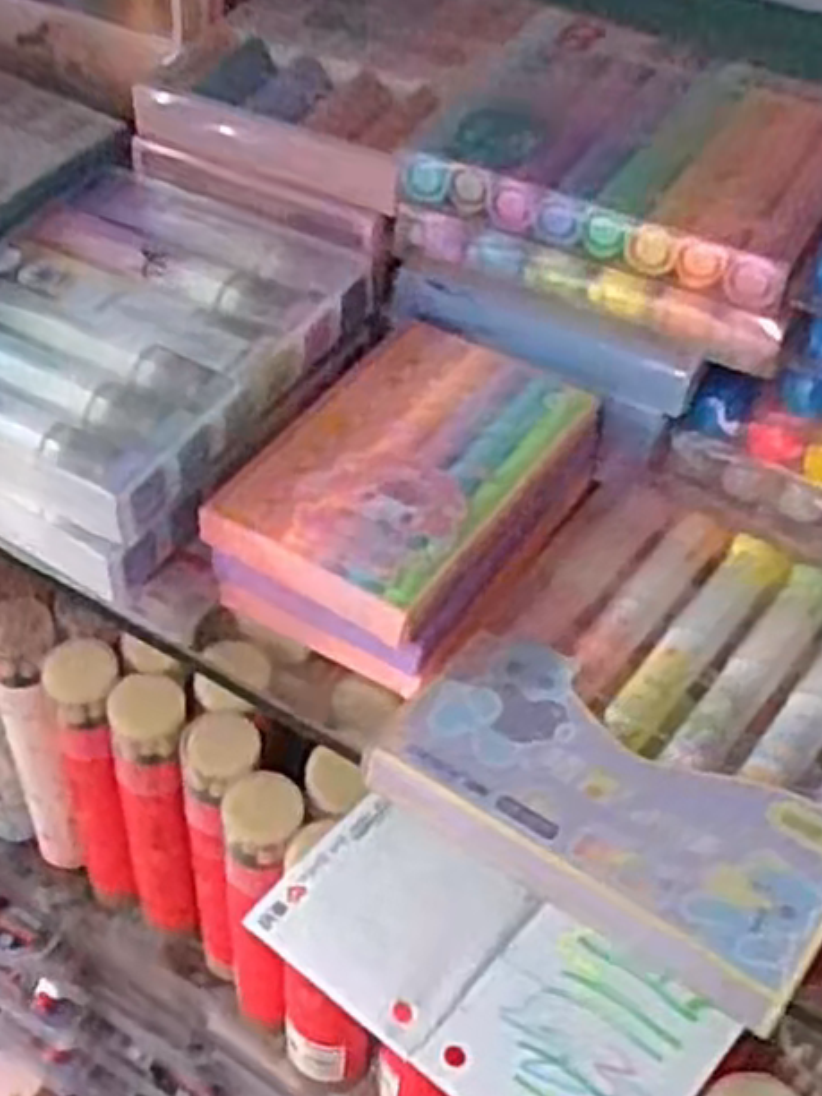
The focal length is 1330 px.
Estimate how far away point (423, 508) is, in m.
0.41
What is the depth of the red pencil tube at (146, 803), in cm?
61.9
